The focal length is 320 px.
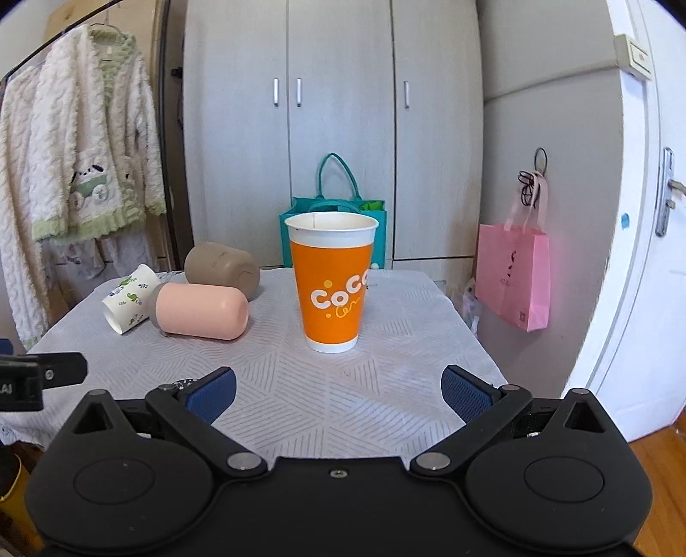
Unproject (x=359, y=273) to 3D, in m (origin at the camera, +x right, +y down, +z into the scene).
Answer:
(0.022, -0.023, 0.299)

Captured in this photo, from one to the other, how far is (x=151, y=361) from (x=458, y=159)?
43.36 inches

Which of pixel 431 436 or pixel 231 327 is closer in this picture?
pixel 431 436

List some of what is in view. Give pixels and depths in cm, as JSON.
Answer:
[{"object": "pink paper bag", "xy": [515, 276], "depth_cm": 78.4}]

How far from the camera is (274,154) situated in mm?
931

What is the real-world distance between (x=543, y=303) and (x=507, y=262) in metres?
0.172

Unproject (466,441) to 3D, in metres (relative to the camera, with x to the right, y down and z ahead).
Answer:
(0.028, 0.031, 0.061)

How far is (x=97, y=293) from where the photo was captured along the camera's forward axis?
45.5cm

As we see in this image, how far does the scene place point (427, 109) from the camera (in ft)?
3.014

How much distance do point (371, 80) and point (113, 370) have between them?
103.8 cm

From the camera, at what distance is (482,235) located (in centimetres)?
93.0

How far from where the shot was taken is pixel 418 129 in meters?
0.948

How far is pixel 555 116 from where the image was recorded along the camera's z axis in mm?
605

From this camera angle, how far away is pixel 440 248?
3.741 ft

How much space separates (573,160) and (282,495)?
0.876 metres

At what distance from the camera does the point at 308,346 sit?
13.43 inches

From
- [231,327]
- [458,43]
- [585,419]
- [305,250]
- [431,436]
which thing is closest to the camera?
[585,419]

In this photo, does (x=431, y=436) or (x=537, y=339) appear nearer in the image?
(x=431, y=436)
